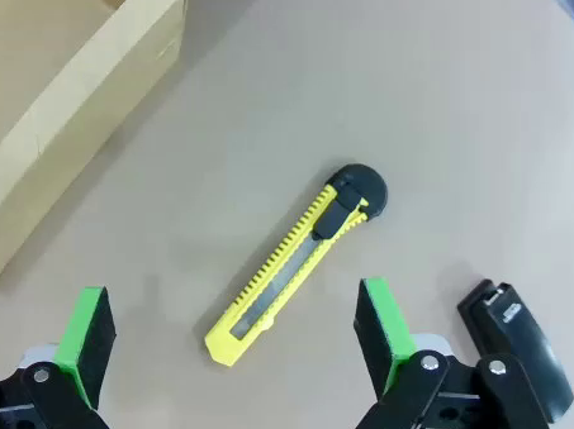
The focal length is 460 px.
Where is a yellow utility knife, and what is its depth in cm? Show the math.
Location: (351, 199)
Opposite edges: (207, 348), (376, 173)
Size in pixels = √((376 - 207)² + (348 - 173)²) = 243 px
Real size ≈ 14.5 cm
Distance from the camera = focal length × real size / size in pixels = 460 × 14.5 / 243 = 27.4 cm
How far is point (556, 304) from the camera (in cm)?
29.3
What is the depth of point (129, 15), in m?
0.185
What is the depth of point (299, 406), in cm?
25.4
